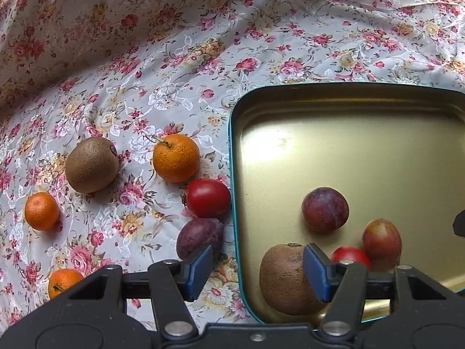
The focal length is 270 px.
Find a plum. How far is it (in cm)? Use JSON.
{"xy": [325, 207], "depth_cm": 19.8}
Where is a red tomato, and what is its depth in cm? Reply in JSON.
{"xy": [207, 198], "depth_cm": 20.7}
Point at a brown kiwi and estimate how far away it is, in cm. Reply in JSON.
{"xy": [285, 287], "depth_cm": 16.4}
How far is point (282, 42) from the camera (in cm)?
31.3
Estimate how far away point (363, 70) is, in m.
0.290
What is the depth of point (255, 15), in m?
0.311
